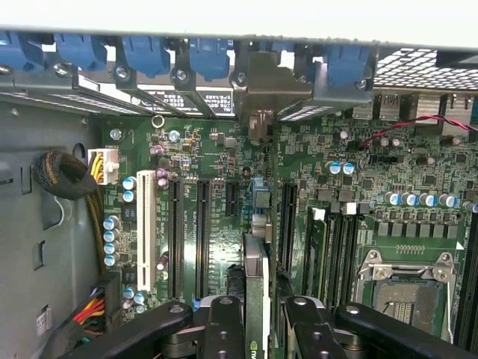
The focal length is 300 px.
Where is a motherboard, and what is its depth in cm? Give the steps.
Pixel: (366, 224)
Endpoints: (104, 209), (469, 231)
Span in pixels = sqrt((469 - 104)**2 + (231 - 209)**2) = 366 px
Real span ~ 27.3 cm
Distance = focal length * real span / span in pixels = 300 * 27.3 / 366 = 22.4 cm
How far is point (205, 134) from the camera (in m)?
0.209
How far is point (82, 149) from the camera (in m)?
0.198
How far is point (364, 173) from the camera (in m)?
0.213
